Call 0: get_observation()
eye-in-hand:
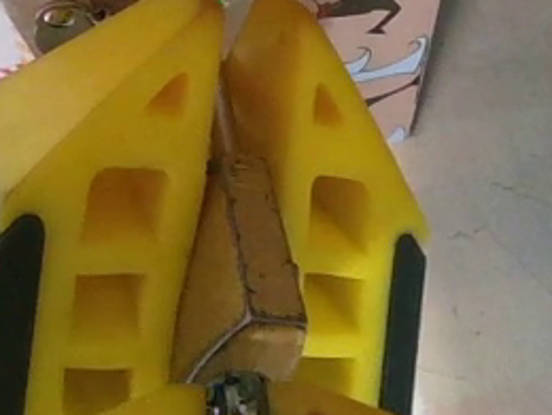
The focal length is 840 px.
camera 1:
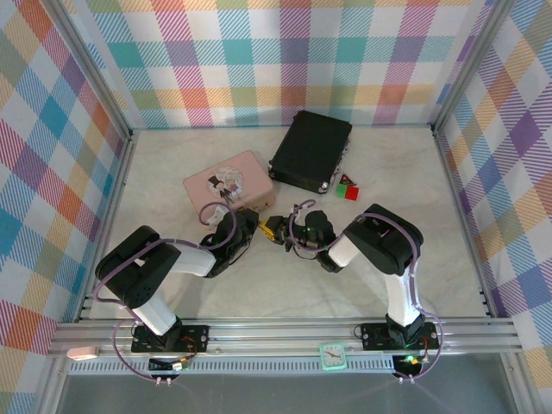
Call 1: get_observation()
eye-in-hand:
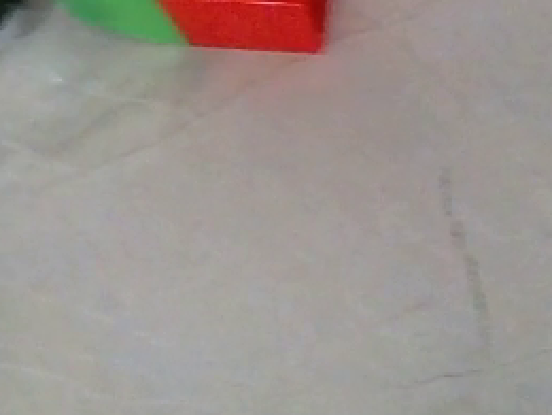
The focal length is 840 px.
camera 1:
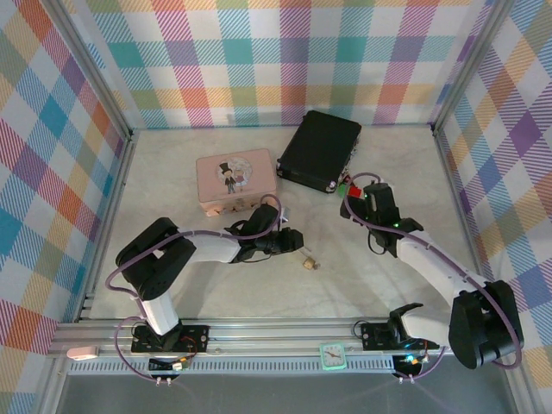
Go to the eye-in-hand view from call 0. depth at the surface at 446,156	9.0in
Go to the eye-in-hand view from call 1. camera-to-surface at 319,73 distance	8.8in
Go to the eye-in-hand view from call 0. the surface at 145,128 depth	3.8in
